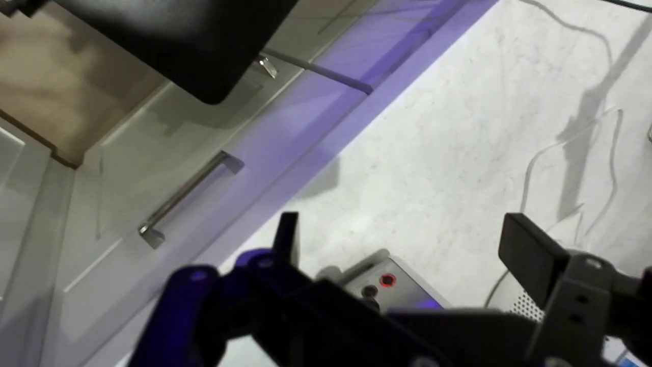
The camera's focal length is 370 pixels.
* **camera depth of the button near (387, 280):** 37.9 cm
* **measured depth of point (397, 265):** 39.3 cm
* **point (215, 31) depth estimate:** 43.0 cm
* **range to point (481, 178):** 46.8 cm
* **point (215, 31) → the button near (387, 280) length:** 33.7 cm
* **more distant of point (37, 75) / point (626, 24):** point (37, 75)
* **Euclidean point (626, 24)–point (481, 178):** 25.4 cm
